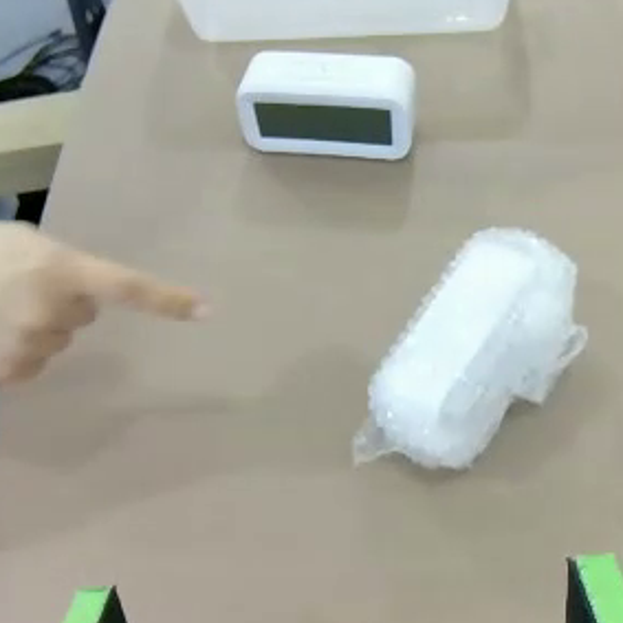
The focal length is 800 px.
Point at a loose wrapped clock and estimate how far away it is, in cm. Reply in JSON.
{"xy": [476, 348], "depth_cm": 46.1}
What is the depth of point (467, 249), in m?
0.499
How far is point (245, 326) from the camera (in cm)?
57.7
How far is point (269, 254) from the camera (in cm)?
60.3
